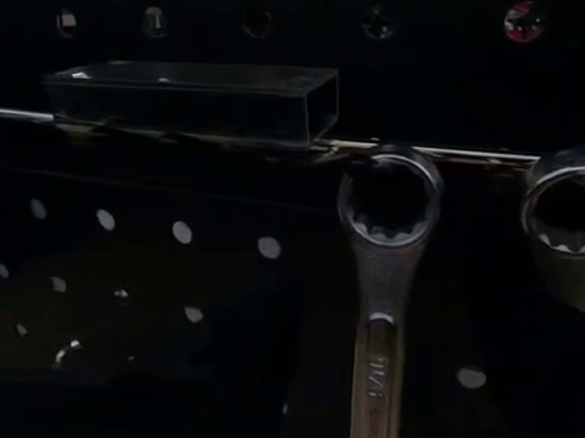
sideways offset the pale hook rail at (x=471, y=157) vs gripper
Use metres.
0.017 m right
i need the depth for the pale hook rail at (x=471, y=157)
Use metres.
0.091 m
how much do we shift the wrist sideways to center the fingers on the dark bin at (x=188, y=96)
Use metres.
0.044 m left
Homework: in the wrist camera image, how far above or below the gripper axis is the dark bin at (x=188, y=96)? Use metres.
0.045 m up
Based on the hand-eye camera, up or down to aim at the pale hook rail at (x=471, y=157)?
up
